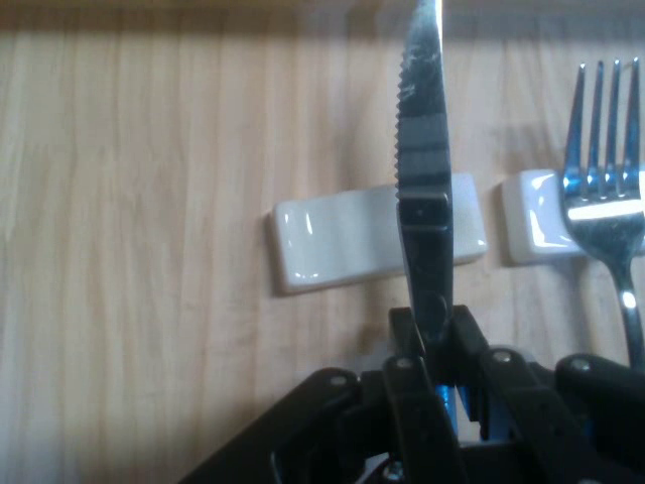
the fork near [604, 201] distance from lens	0.216 metres
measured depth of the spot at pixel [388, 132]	0.242 metres
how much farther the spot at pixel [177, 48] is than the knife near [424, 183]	0.082 metres
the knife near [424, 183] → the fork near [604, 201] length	0.087 metres
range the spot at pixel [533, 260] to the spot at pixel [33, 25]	0.216 metres
